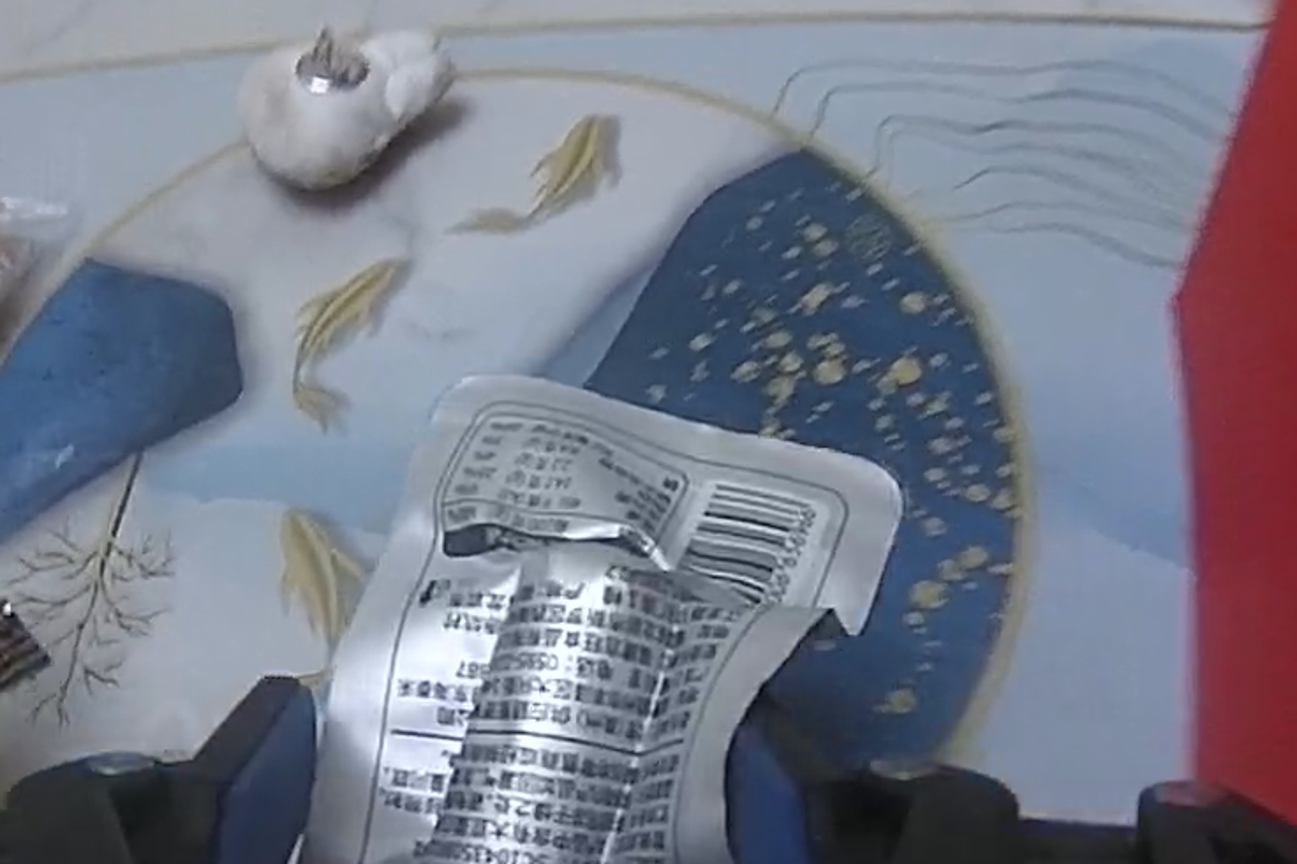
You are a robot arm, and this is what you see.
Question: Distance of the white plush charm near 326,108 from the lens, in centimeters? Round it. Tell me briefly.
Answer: The estimated depth of the white plush charm near 326,108 from the camera is 33 cm.

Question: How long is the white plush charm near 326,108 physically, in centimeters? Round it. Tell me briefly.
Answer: The span of the white plush charm near 326,108 along its longest direction is 6 cm.

